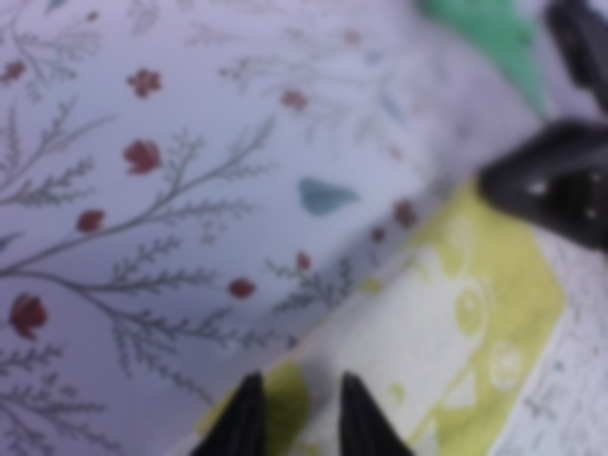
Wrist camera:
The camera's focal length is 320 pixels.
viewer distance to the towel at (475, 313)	5.6 inches.
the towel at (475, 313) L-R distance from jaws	Right by 3.4 inches.
